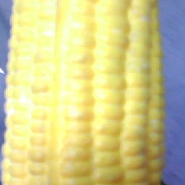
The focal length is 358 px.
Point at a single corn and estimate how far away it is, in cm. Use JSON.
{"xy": [82, 133], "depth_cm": 8.4}
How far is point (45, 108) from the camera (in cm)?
8.6
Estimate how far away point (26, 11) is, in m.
0.092
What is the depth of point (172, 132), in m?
0.383
